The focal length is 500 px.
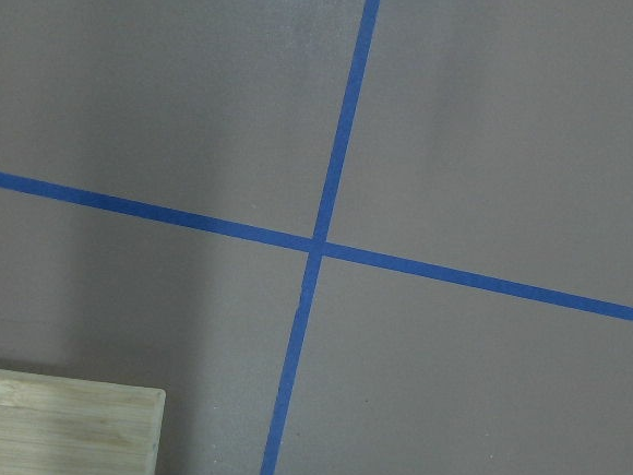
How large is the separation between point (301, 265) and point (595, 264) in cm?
22.2

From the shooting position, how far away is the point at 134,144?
34.6 cm

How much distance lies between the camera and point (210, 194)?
352 mm

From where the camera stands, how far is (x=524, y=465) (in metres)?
0.383

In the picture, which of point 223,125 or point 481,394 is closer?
point 223,125

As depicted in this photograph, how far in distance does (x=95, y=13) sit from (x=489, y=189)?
0.298 metres

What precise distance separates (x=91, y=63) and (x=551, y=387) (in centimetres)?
40.5

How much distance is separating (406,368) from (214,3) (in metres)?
0.291

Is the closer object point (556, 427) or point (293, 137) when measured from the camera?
point (293, 137)

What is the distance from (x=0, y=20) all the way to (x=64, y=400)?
0.834ft

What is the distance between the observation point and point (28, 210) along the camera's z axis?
1.128 feet

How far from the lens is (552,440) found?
0.383m

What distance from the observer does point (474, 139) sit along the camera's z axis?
363mm

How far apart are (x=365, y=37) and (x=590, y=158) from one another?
190mm

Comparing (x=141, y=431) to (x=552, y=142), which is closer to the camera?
(x=141, y=431)

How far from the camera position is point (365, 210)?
36.1cm

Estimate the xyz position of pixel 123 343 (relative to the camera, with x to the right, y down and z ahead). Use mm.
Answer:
(-134, 74, 354)

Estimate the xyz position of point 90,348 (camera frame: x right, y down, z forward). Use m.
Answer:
(-0.157, 0.077, 0.352)

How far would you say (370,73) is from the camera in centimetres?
35.5

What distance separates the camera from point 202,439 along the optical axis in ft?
1.189

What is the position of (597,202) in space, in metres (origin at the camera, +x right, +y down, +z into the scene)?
(0.211, -0.026, 0.373)
